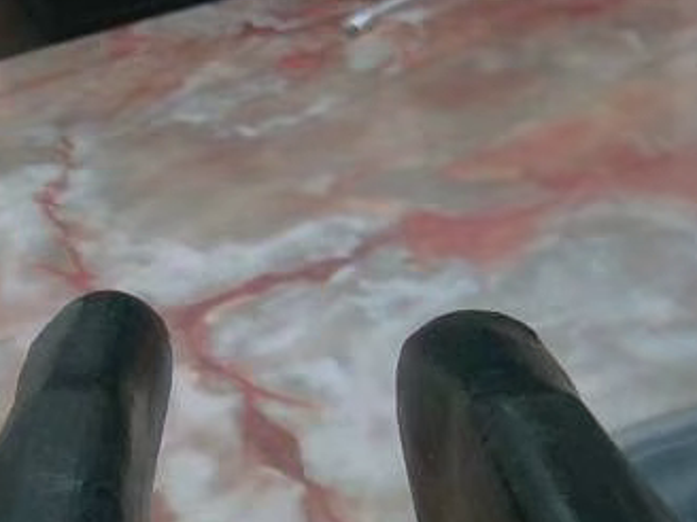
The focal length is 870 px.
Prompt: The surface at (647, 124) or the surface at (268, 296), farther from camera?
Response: the surface at (647, 124)

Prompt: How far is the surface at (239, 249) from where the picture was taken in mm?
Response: approx. 388 mm

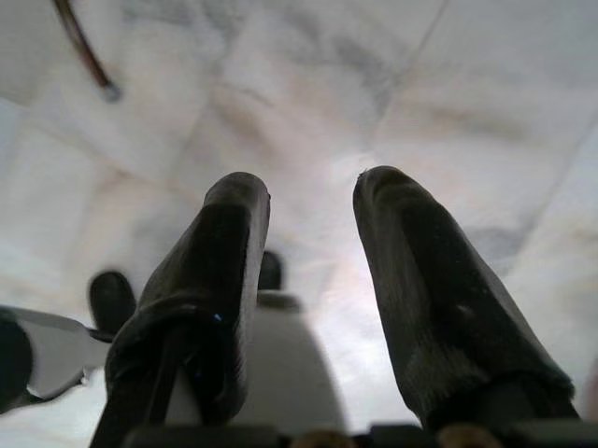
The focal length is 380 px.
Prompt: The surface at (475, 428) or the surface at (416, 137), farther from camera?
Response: the surface at (416, 137)

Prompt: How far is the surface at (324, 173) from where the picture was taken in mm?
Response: approx. 650 mm

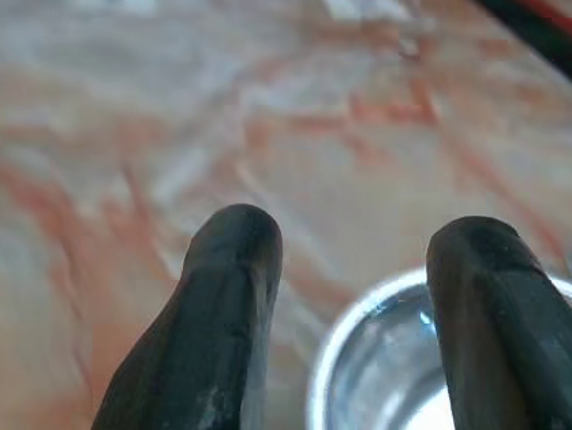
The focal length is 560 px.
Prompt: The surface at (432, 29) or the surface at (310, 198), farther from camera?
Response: the surface at (432, 29)

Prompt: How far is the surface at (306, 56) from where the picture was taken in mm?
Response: approx. 514 mm

